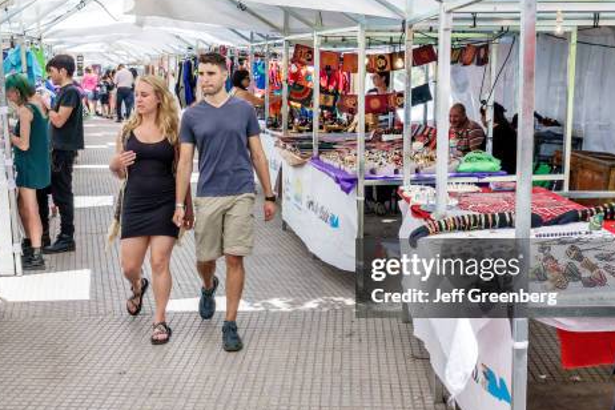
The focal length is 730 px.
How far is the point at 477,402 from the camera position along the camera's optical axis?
10.8 feet

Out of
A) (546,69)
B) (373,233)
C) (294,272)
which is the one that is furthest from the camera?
(546,69)

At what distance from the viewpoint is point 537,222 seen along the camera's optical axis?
4.01 meters

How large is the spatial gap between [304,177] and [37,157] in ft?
8.27

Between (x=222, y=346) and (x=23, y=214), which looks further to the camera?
(x=23, y=214)

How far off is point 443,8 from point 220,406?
241 centimetres

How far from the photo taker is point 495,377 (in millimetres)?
3051

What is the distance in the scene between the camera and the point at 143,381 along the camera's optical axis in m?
4.20

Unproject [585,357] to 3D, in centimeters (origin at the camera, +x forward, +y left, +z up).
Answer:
(327, -122, -67)

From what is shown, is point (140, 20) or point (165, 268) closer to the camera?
point (165, 268)

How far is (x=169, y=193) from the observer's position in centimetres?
465

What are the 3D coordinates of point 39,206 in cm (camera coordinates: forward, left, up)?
(707, 264, -2)

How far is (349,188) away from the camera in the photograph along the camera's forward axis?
5.88m

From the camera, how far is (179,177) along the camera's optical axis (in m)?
4.46

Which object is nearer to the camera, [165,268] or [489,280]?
[489,280]

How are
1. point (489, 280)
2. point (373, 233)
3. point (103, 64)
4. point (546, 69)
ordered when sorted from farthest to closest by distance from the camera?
point (103, 64) → point (546, 69) → point (373, 233) → point (489, 280)

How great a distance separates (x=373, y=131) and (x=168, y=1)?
133 inches

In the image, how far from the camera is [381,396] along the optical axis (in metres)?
4.02

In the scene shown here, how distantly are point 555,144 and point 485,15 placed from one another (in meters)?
4.74

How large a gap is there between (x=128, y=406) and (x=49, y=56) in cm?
2346

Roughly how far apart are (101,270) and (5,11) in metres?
4.79

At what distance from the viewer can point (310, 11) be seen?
8.01 m

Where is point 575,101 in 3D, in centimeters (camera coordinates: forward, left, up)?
(959, -350, 135)
